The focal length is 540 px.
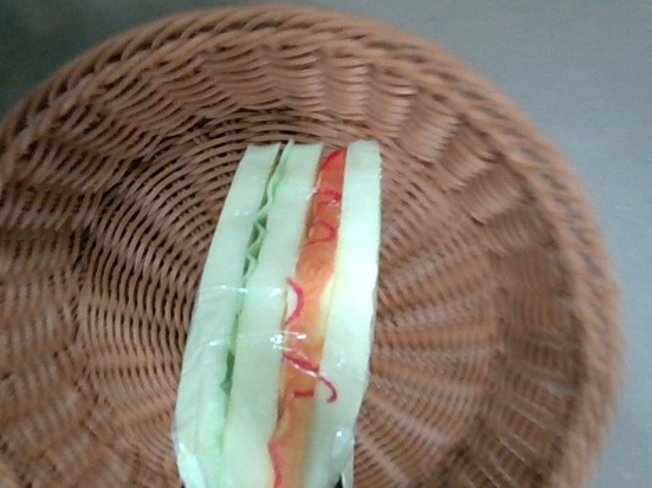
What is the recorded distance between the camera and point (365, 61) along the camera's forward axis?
0.202 m

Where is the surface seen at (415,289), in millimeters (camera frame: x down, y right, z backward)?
(22, 44, -261)

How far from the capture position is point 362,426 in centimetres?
27.1

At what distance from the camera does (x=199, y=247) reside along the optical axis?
265 millimetres

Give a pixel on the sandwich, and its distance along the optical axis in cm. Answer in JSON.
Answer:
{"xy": [289, 361], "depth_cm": 12.9}

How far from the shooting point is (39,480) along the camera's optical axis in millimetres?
248

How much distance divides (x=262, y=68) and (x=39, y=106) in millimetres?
90

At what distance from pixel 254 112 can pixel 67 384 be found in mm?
162

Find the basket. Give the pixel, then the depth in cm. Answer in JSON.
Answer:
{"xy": [504, 319], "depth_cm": 25.9}

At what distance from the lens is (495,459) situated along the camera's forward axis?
10.03 inches

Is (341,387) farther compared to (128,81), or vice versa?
(128,81)

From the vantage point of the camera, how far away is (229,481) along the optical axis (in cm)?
11.9

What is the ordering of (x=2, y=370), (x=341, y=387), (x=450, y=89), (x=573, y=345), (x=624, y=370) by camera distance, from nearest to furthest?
(x=341, y=387), (x=450, y=89), (x=573, y=345), (x=2, y=370), (x=624, y=370)

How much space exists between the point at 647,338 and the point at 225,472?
9.33 inches

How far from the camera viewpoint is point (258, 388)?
0.127m

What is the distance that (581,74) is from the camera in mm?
248

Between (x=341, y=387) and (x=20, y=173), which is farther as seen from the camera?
(x=20, y=173)

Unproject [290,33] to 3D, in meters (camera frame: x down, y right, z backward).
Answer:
(-0.078, -0.013, -0.201)

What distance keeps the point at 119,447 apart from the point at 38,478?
0.037 metres
